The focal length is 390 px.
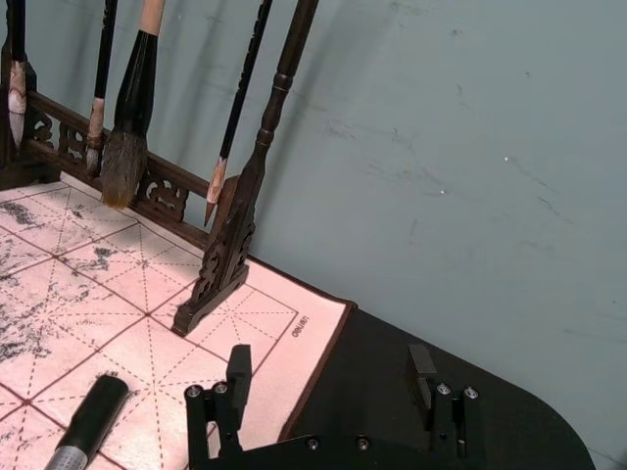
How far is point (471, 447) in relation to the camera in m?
0.115

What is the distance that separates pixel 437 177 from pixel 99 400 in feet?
1.047

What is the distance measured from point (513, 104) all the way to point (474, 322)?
216mm

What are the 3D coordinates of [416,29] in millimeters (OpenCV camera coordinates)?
(91, -178, 331)

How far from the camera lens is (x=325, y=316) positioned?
0.385m

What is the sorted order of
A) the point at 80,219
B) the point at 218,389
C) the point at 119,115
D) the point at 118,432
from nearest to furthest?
the point at 218,389, the point at 118,432, the point at 119,115, the point at 80,219

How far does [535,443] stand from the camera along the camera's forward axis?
334 mm

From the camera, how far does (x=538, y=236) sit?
0.357m

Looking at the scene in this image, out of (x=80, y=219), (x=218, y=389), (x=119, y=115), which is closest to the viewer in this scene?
(x=218, y=389)

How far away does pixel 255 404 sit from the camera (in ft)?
0.890

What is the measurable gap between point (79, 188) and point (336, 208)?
0.286 m

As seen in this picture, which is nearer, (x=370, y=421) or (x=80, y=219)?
(x=370, y=421)

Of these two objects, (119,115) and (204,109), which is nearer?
(119,115)

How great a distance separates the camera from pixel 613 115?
0.312 m

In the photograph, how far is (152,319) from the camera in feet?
0.999

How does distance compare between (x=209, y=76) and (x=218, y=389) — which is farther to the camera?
(x=209, y=76)

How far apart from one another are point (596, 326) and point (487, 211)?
15.6 cm

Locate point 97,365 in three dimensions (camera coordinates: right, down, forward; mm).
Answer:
(-143, 87, 255)

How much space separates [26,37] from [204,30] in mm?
226

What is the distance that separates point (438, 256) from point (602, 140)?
0.168m

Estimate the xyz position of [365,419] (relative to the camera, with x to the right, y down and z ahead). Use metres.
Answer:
(0.042, 0.141, 0.292)

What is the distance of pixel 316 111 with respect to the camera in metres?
0.377

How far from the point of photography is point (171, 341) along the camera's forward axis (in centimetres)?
29.3
